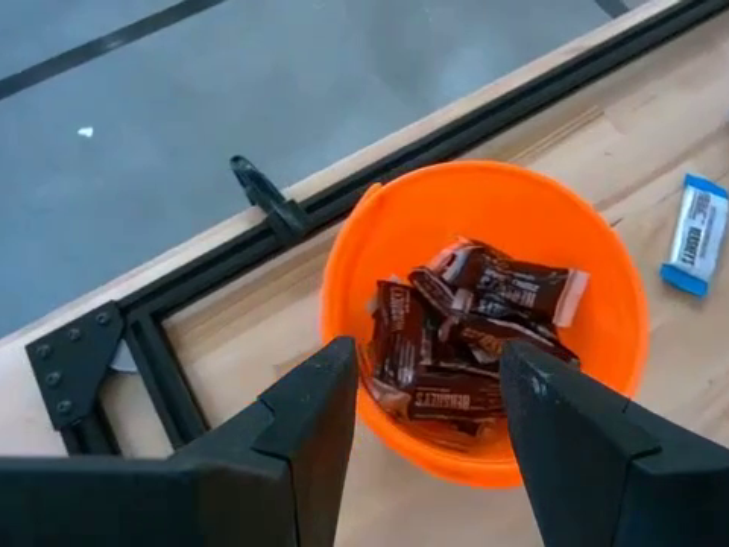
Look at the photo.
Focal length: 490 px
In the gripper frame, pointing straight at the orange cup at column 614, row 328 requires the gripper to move down.
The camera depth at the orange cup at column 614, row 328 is 0.238 m.
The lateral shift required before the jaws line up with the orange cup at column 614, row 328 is 0.099 m right.
